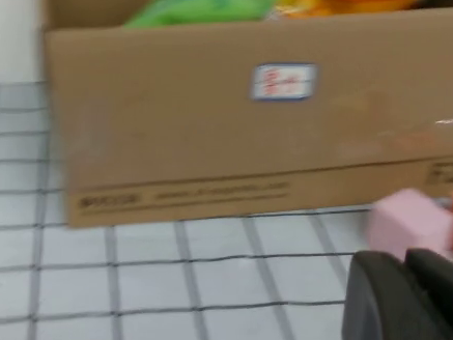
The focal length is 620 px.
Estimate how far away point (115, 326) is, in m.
0.366
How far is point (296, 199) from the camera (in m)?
0.448
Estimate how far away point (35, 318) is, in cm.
37.1
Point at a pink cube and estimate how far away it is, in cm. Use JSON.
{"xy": [407, 220], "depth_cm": 39.6}
